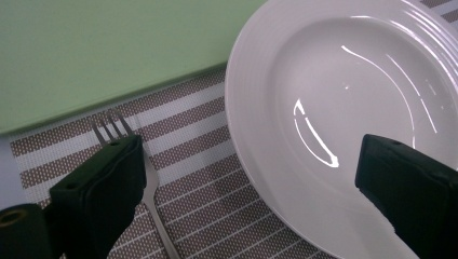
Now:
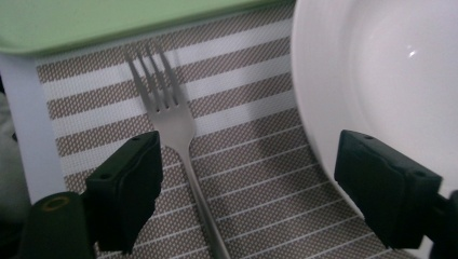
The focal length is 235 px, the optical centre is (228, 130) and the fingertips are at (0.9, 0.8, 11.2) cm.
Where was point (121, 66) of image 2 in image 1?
[89, 133]
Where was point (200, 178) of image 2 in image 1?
[166, 223]
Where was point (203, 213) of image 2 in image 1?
[172, 255]
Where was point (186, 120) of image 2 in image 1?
[149, 173]
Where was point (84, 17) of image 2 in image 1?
[55, 97]
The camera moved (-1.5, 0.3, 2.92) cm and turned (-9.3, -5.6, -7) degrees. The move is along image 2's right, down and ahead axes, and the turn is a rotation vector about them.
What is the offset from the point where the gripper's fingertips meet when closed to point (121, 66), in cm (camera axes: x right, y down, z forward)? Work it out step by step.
Same point in image 1: (89, 133)
Lens distortion: small, but the shift is too small to rely on once the turn is undone
Estimated depth ≈ 14.2 cm
Right of the camera = (x - centre x) · depth / focal length = (121 - 228) · 14.2 / 235 = -6.5 cm
Down from the camera = (y - centre y) · depth / focal length = (66 - 130) · 14.2 / 235 = -3.9 cm
Offset = (right, down, depth) - fingertips = (-6.5, -3.9, 14.2) - (0.9, 0.8, 11.2) = (-7.4, -4.7, 3.0) cm
Between the fingers? no
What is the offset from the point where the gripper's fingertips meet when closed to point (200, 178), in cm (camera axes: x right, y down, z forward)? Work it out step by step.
Same point in image 1: (166, 223)
Lens distortion: small
Without the rotation = (166, 223) rotated by (9.3, 5.6, 7) degrees = (184, 174)
Parallax in x = 184 - 200 = -16 px
Pixels from centre = 184 - 228 = -44 px
Depth = (focal length · move right - pixels from centre · move ahead) / parallax = (235 · (-1.5) - (-44) · 2.92) / (-16) = (-352.5 - (-128.48)) / (-16) = -224.02 / (-16) = 14.0 cm
Right of the camera = (x - centre x) · depth / focal length = (200 - 228) · 14.0 / 235 = -1.7 cm
Down from the camera = (y - centre y) · depth / focal length = (178 - 130) · 14.0 / 235 = 2.9 cm
Offset = (right, down, depth) - fingertips = (-1.7, 2.9, 14.0) - (0.9, 0.8, 11.2) = (-2.6, 2.1, 2.8) cm
Between the fingers? no
